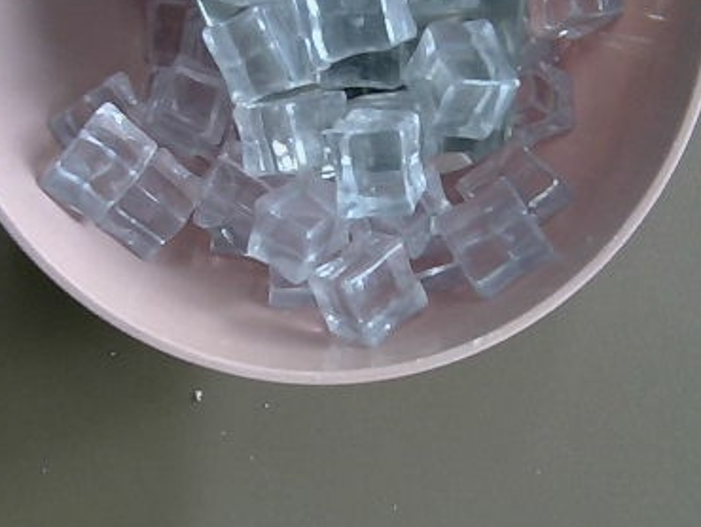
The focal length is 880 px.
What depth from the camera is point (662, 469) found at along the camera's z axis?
33.6 cm

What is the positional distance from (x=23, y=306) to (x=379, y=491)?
0.494 ft

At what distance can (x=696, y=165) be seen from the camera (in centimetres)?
32.5

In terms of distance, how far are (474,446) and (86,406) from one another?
0.482 ft

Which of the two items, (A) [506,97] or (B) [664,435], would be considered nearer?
(A) [506,97]

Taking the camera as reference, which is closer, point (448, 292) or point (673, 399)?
point (448, 292)

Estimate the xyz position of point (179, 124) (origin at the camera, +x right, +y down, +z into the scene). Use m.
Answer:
(-0.051, -0.041, 0.257)

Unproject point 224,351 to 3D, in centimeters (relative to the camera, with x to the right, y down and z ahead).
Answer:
(-3.4, 2.4, 23.3)

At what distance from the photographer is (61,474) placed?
1.075 ft

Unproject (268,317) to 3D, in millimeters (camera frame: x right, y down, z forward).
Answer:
(-25, 16, 264)

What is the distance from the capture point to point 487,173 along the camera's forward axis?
0.835 ft

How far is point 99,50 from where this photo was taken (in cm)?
28.4

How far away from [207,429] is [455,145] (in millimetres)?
153

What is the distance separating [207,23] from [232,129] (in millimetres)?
35

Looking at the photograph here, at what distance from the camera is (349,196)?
0.23m

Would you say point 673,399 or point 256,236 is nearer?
point 256,236

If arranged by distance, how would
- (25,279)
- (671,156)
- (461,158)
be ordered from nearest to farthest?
(671,156) < (461,158) < (25,279)

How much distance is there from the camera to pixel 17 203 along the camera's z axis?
0.23 m

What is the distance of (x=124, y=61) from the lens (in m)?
0.29

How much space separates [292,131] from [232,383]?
4.97 inches

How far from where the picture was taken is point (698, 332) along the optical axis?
0.33 meters

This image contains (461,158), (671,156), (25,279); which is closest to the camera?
(671,156)

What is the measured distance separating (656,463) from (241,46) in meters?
0.22
